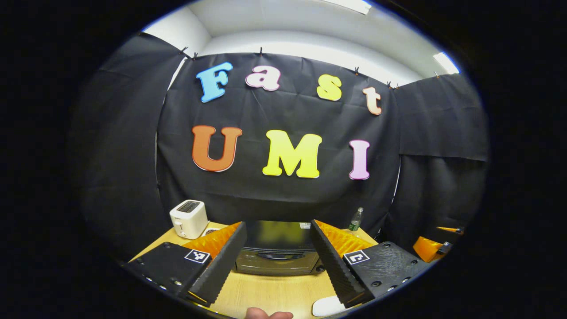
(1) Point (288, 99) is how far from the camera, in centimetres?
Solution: roughly 77.6 cm
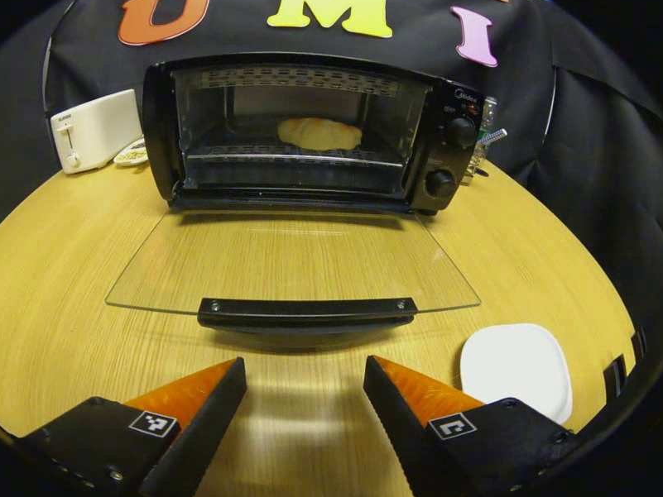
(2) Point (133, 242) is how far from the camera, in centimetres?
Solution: roughly 21.3 cm
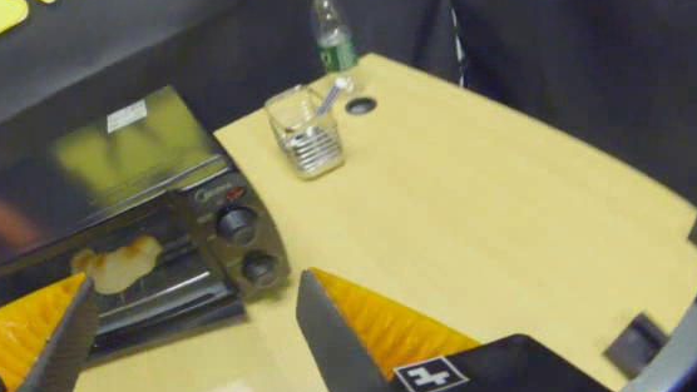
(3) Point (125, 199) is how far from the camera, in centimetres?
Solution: roughly 28.0 cm
